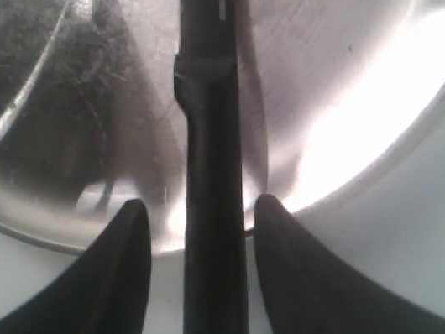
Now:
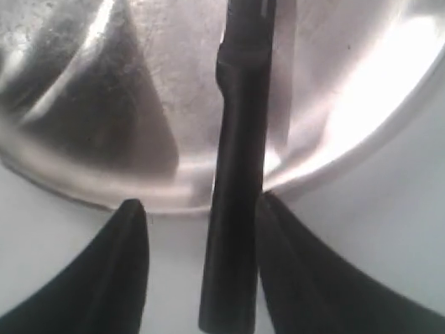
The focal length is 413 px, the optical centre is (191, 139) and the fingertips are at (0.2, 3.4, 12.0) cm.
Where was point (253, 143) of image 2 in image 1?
[226, 178]
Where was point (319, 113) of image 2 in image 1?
[310, 130]
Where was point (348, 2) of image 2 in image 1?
out of view
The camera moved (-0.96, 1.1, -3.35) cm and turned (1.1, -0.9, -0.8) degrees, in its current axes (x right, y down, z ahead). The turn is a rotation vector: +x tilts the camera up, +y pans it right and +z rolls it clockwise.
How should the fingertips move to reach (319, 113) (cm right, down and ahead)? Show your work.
Same point in image 1: (310, 130)
Lens distortion: small
Without the rotation = (310, 130) rotated by (-1.1, 0.9, 0.8) degrees = (317, 140)
Shift in y = 140 − 113 = 27 px
Pixels from centre = 140 − 139 = 1 px
Depth = (focal length × move down − pixels from centre × move ahead) / shift = (413 × 1.1 − 1 × (-3.35)) / 27 = (454.3 − (-3.35)) / 27 = 457.65 / 27 = 16.9 cm
Right of the camera = (x − centre x) × depth / focal length = (319 − 191) × 16.9 / 413 = 5.2 cm
Down from the camera = (y − centre y) × depth / focal length = (113 − 139) × 16.9 / 413 = -1.1 cm
Offset = (right, down, depth) − fingertips = (5.2, -1.1, 16.9) − (0.2, 3.4, 12.0) = (5.0, -4.5, 4.9) cm
Between the fingers? no
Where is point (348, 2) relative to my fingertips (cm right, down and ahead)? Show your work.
Same point in image 1: out of view, so can't triangulate
Depth ≈ 17.1 cm
Right of the camera = (x − centre x) × depth / focal length = (348 − 191) × 17.1 / 413 = 6.5 cm
Down from the camera = (y − centre y) × depth / focal length = (2 − 139) × 17.1 / 413 = -5.7 cm
Offset = (right, down, depth) − fingertips = (6.5, -5.7, 17.1) − (0.2, 3.4, 12.0) = (6.3, -9.1, 5.1) cm
Between the fingers? no
